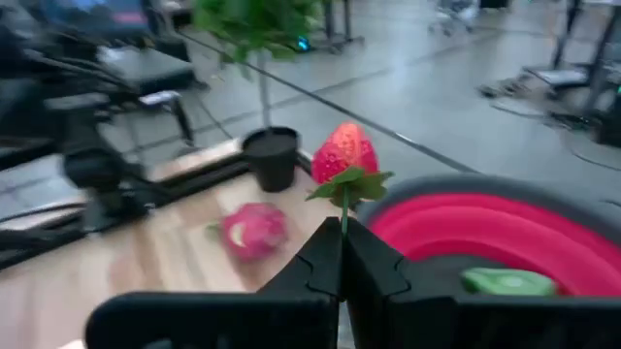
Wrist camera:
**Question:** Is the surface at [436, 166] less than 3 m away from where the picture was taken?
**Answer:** Yes.

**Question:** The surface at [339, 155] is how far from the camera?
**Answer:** It's roughly 12 cm from the lens.

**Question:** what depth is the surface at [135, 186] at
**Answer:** Roughly 62 cm.

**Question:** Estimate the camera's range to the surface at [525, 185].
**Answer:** Approximately 25 cm.

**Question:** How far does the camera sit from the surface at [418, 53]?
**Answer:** Roughly 416 cm from the viewpoint.

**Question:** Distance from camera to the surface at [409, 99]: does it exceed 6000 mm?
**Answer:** No.

